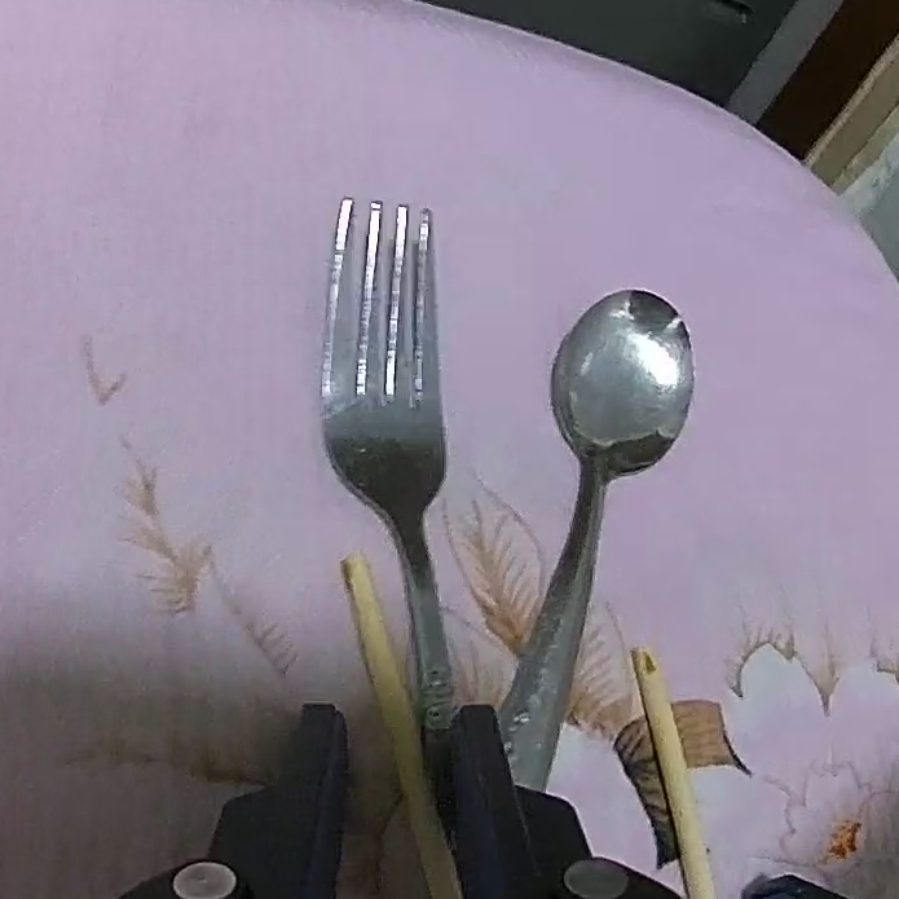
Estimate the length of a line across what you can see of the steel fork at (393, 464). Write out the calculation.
Physical size ≈ 2.2 cm
Edge pixels: (334, 468), (445, 462)
Apparent size = sqrt((445 - 334)^2 + (468 - 462)^2) = 111 px
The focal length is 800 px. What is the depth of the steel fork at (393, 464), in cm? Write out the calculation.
Depth = focal length * physical size / apparent size = 800 * 2.2 / 111 = 15.9 cm
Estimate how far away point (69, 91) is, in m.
0.158
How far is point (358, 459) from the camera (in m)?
0.151
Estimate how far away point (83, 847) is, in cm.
10.5
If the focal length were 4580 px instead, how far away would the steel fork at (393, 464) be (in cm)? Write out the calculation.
Depth = focal length * physical size / apparent size = 4580 * 2.2 / 111 = 90.8 cm
